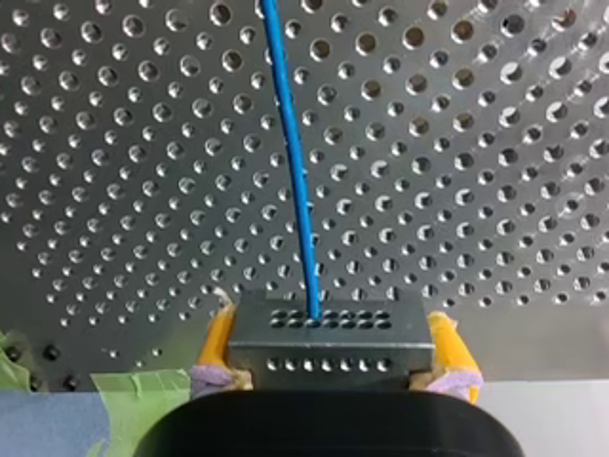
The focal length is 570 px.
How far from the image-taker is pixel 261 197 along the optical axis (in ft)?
0.983

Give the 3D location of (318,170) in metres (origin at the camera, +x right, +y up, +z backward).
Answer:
(0.007, 0.029, -0.286)

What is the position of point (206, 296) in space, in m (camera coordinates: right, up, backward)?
(-0.059, -0.041, -0.344)

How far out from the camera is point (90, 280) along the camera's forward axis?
353 mm

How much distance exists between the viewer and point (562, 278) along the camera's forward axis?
0.304 meters

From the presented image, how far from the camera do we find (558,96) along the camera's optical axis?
0.250 meters

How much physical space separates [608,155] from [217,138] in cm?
18.4

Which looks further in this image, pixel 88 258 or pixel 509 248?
pixel 88 258

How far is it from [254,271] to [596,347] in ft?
0.672

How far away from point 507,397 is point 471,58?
22.4 centimetres

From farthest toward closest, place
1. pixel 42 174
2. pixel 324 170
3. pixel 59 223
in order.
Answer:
pixel 59 223
pixel 42 174
pixel 324 170

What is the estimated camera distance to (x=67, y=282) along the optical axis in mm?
352

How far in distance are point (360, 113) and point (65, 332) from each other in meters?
0.245

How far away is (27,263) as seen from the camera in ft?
1.140

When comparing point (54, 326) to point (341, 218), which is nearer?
point (341, 218)

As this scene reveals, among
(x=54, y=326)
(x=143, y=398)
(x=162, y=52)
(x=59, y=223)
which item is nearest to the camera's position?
(x=162, y=52)

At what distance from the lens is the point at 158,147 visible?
0.290 meters

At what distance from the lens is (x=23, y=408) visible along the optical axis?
1.626ft

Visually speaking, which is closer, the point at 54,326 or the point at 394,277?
the point at 394,277

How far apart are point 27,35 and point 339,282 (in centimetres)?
19.7

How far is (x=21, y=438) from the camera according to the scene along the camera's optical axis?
506 mm

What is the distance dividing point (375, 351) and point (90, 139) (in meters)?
0.228

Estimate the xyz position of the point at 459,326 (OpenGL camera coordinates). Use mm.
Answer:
(91, -58, -333)
